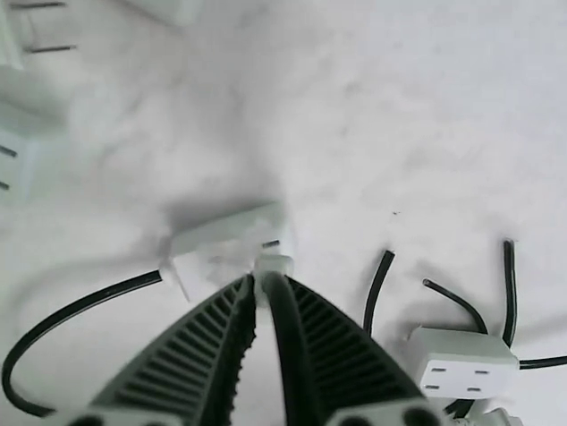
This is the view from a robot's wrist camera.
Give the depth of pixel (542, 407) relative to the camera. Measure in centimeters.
approx. 24.8 centimeters
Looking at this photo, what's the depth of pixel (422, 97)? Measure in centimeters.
approx. 16.5 centimeters
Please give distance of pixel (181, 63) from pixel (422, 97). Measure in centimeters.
approx. 9.5 centimeters
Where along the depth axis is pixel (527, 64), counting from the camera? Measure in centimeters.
approx. 16.5 centimeters
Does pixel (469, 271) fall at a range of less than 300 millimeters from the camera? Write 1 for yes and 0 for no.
1
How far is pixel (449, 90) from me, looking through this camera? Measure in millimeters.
approx. 165 millimeters
